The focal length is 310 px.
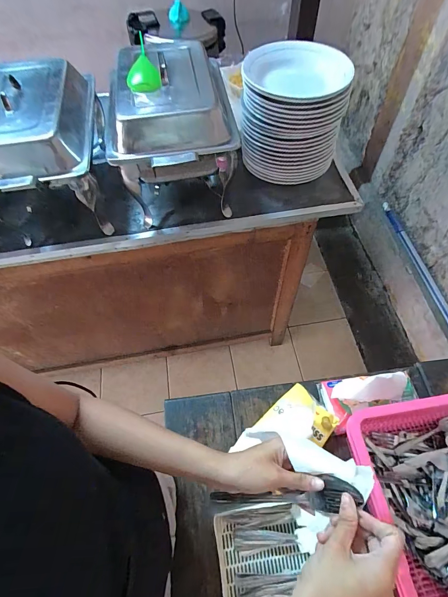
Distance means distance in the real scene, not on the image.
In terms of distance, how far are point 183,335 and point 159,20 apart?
138.1 cm

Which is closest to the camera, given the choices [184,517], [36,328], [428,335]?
[184,517]

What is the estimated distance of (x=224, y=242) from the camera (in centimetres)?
81.3

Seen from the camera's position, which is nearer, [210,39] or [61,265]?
[61,265]

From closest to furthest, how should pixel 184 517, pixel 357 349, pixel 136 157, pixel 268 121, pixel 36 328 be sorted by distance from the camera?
pixel 184 517
pixel 136 157
pixel 268 121
pixel 36 328
pixel 357 349

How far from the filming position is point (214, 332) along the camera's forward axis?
4.010ft

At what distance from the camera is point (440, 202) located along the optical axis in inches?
51.72

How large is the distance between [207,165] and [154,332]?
680 mm

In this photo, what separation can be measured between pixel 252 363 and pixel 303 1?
59.18 inches

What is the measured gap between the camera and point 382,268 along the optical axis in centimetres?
157.0

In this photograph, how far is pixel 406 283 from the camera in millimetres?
1425

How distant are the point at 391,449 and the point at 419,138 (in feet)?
4.51

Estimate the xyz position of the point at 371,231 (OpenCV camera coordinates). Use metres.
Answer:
(0.805, -0.356, 1.669)

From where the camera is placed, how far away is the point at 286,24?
5.356ft

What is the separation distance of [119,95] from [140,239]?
10.87 inches

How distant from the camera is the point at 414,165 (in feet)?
4.60

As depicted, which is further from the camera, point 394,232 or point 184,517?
point 394,232

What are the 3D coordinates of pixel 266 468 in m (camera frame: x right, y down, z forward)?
(0.046, 0.180, 0.308)

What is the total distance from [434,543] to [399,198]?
147.7 cm

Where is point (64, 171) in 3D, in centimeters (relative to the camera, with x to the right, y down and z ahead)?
(-29.1, -22.8, 59.4)

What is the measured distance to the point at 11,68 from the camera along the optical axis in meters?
0.67

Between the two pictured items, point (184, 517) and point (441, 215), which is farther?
point (441, 215)

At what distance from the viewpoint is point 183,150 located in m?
0.58
